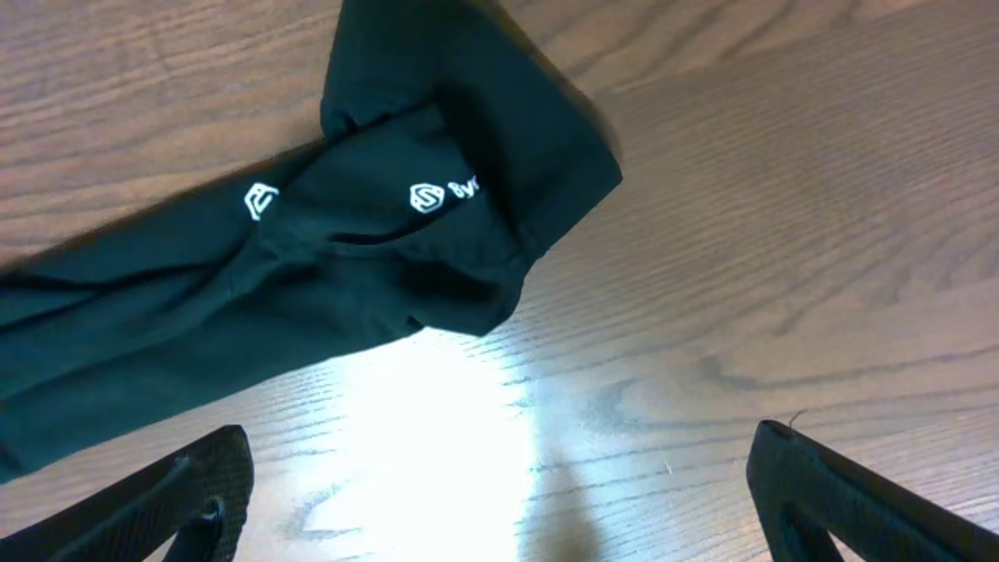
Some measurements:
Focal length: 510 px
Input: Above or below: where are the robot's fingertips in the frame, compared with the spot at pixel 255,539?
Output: Above.
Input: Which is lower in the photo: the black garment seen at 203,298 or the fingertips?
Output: The fingertips.
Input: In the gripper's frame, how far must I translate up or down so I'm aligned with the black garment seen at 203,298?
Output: Down 6.0cm.
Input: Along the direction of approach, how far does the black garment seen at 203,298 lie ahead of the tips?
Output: 18.6cm.
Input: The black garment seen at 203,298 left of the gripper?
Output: Yes.
